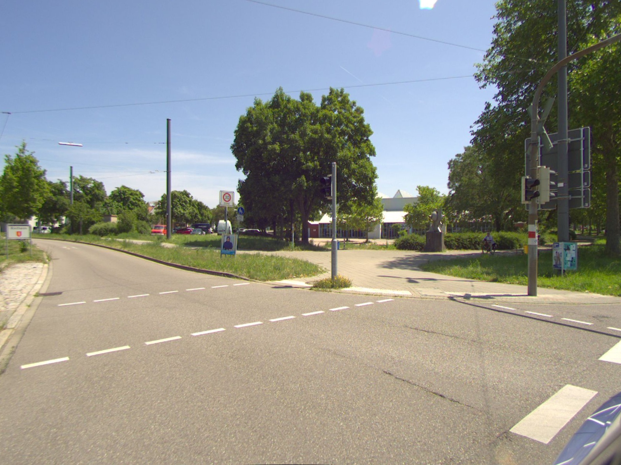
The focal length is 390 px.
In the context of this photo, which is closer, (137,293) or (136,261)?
(137,293)

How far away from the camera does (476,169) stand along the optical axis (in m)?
46.4

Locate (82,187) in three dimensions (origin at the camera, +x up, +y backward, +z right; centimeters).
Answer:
(808, -6944, -4233)

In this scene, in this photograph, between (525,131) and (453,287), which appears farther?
(525,131)

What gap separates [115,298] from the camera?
328 inches

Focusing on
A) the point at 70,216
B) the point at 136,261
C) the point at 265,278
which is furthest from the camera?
the point at 70,216

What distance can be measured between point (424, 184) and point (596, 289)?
65191mm

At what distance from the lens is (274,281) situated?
11.1 m

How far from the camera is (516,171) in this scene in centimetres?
2350

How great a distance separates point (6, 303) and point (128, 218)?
47.6 m

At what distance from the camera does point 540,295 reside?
31.4 ft

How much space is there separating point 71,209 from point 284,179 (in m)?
49.3

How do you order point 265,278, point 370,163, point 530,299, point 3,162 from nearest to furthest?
1. point 530,299
2. point 265,278
3. point 3,162
4. point 370,163

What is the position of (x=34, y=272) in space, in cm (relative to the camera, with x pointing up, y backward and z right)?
(-140, -1348, -1000)

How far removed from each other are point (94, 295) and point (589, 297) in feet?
38.2

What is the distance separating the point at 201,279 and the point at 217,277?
610mm

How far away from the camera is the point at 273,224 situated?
58.8 metres

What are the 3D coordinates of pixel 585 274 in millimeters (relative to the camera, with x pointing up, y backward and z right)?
(-1249, -12238, 8365)

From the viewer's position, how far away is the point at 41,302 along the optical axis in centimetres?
809

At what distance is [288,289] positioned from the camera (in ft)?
31.9

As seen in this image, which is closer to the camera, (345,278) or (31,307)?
(31,307)

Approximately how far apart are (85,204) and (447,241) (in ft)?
214

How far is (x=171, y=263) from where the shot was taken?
15.6 m
